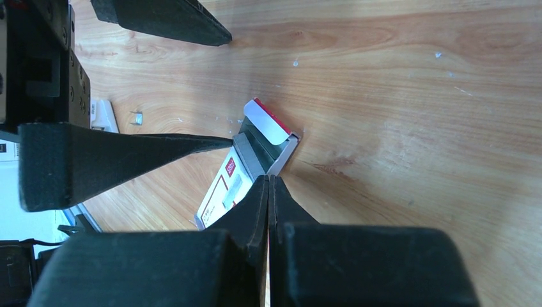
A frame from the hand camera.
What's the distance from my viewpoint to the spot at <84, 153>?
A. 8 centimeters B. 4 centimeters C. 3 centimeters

A

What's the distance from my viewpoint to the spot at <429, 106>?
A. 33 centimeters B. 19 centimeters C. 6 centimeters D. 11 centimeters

D

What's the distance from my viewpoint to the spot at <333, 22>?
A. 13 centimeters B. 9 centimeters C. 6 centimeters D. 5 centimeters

A

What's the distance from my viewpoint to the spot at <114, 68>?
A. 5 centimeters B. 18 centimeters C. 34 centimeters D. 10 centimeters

C

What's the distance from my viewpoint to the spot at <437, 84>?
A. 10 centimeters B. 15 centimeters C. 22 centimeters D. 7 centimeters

A

